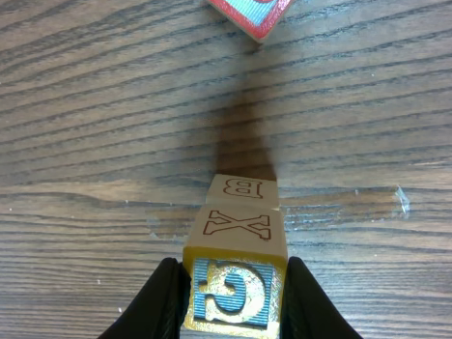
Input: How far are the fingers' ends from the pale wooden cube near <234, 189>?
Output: 5 cm
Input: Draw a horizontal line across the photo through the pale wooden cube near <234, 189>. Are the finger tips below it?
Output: yes
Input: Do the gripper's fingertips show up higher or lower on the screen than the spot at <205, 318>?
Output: higher
